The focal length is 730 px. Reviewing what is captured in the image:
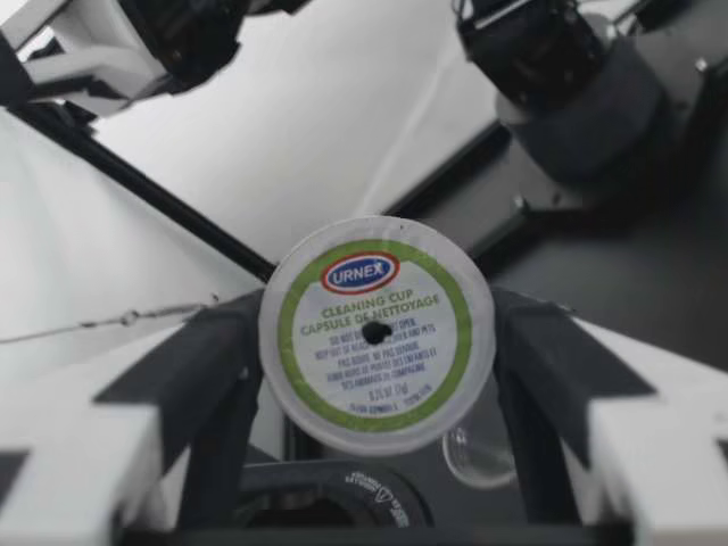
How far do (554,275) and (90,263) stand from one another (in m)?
0.44

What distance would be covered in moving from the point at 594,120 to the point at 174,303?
18.22 inches

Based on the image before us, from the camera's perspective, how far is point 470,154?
763 millimetres

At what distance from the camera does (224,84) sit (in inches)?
32.39

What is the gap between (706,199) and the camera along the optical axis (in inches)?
20.74

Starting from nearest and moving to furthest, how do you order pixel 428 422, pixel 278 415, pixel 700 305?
pixel 428 422, pixel 700 305, pixel 278 415

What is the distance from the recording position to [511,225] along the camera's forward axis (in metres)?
0.65

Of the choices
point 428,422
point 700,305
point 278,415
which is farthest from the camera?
point 278,415

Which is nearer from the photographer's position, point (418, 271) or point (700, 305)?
point (418, 271)

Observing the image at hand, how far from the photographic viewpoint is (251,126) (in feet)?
2.81

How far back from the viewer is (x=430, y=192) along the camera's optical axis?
2.597 feet

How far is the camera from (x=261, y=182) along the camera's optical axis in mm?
890

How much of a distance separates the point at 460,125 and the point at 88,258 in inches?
16.86

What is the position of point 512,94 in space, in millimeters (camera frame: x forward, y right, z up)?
(594, 103, 143)

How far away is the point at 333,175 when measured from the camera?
0.91m

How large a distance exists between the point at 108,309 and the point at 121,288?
0.103 feet

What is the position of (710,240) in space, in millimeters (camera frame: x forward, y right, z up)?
(506, 226, 20)

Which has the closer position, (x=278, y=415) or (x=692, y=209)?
(x=692, y=209)

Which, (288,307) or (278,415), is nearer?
(288,307)

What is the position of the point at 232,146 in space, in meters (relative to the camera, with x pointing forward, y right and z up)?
(0.859, -0.182, 0.146)

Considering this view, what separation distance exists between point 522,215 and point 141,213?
0.42 meters

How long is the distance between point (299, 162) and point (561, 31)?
42.6 cm

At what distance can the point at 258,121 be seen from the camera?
854 mm
